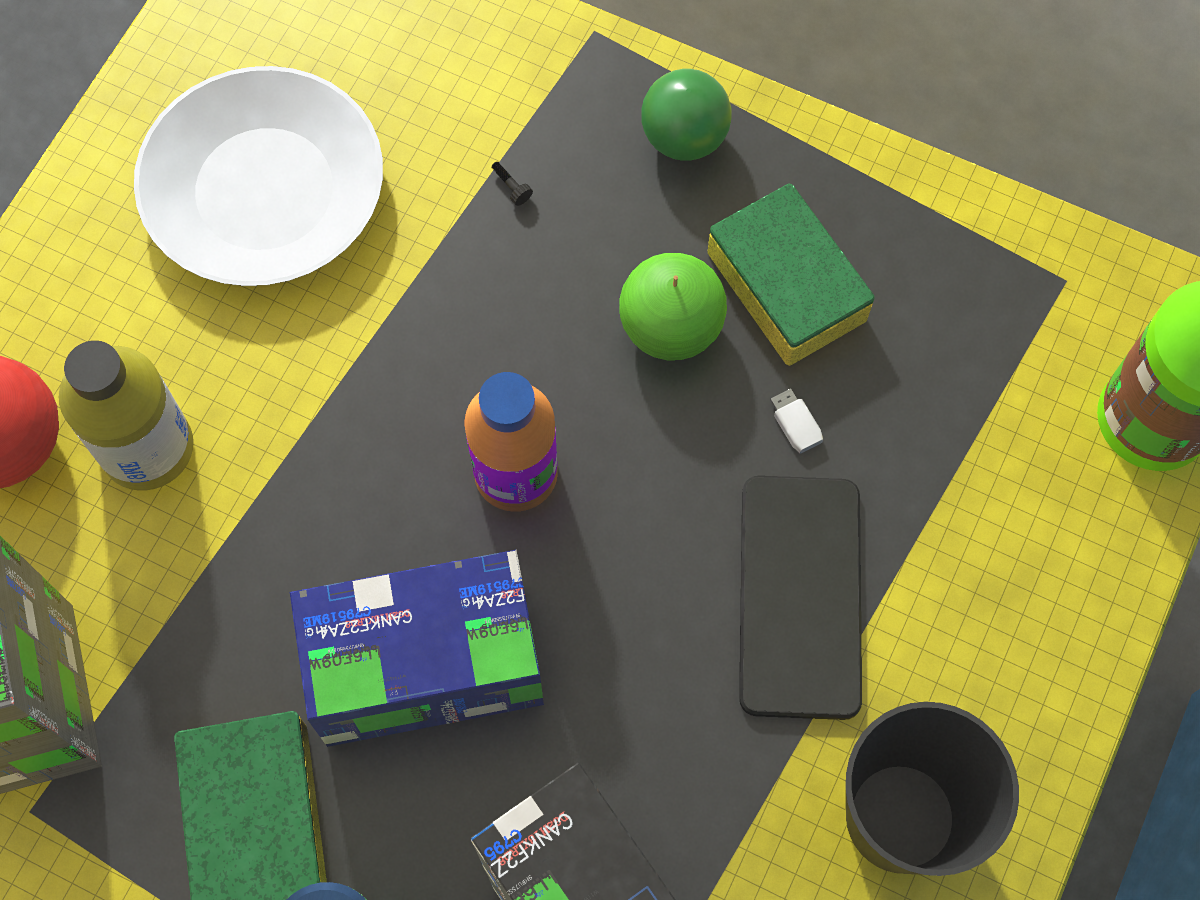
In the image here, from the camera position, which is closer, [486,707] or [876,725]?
[876,725]

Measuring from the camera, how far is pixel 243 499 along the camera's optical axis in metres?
1.059

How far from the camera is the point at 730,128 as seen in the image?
1.147 meters

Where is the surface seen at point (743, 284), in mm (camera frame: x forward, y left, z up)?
(1082, -87, 100)

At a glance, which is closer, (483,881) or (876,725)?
(876,725)

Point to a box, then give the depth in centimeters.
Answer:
(416, 648), 95.1 centimeters

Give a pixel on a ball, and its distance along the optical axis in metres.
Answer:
(686, 114), 1.090 metres

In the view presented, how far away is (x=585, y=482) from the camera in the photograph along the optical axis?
106.3 centimetres

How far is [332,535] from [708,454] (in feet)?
0.750

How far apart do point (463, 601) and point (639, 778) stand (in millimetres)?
147

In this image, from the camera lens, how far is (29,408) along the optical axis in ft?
3.330

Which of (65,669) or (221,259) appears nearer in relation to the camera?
(65,669)

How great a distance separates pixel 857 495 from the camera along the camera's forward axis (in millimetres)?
1052

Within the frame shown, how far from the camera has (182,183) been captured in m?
1.124

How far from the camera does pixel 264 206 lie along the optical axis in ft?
3.684

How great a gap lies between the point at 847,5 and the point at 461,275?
1.496 ft

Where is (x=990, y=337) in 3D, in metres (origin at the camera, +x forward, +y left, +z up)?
(1.097, -0.240, 0.069)

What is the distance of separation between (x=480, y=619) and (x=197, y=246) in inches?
12.64

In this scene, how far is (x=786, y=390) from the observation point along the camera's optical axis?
3.533 ft
